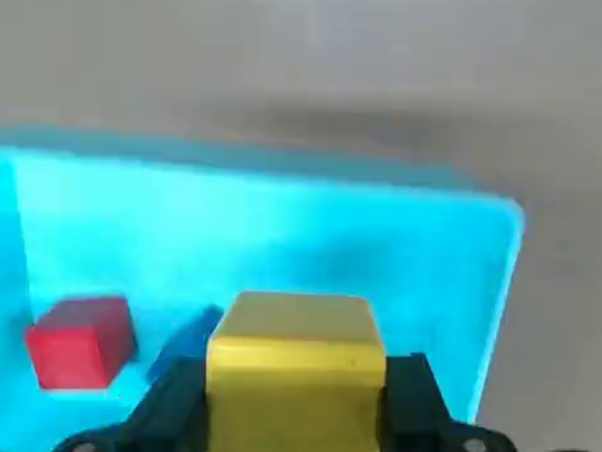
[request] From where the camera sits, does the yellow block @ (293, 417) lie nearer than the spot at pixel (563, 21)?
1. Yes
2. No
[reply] 1
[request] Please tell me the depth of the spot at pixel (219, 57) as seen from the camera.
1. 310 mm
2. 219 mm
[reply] 1
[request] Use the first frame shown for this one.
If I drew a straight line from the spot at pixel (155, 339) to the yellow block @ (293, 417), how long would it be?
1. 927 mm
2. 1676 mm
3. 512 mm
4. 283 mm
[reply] 4
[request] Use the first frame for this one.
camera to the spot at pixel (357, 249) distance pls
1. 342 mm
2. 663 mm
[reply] 1
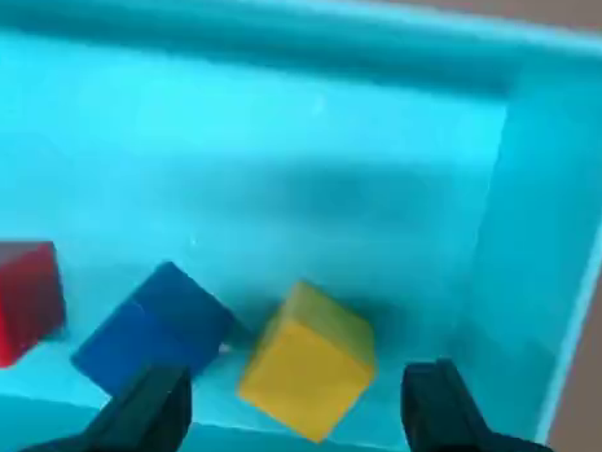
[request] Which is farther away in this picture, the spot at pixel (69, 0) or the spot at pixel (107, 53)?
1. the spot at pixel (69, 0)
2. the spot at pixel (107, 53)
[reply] 2
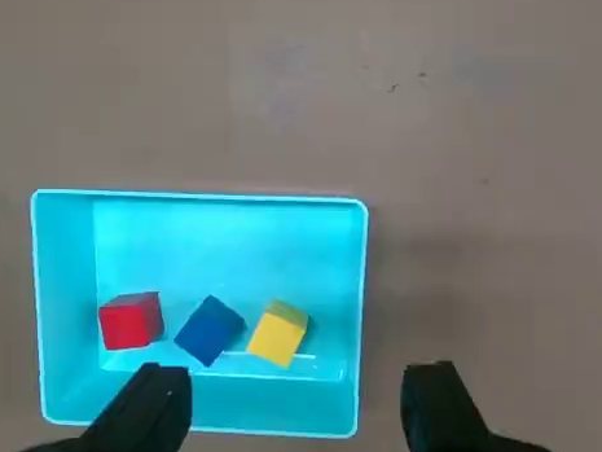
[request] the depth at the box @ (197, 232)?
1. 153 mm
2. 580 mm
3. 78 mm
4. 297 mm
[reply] 2
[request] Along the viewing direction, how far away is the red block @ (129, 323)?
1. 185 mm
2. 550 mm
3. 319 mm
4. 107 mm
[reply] 2
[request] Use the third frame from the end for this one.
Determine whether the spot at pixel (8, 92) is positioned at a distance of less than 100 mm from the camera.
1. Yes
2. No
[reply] 2
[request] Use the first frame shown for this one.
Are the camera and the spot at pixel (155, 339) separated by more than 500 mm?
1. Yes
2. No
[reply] 2
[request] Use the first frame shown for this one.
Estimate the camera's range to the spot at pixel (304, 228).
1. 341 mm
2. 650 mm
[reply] 1
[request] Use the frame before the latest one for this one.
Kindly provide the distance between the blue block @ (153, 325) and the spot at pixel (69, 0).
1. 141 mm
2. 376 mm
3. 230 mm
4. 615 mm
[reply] 1
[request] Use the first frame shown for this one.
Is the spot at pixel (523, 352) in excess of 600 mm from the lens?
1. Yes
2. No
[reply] 2
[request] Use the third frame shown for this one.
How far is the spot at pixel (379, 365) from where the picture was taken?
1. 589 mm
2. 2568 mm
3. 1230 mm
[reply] 1
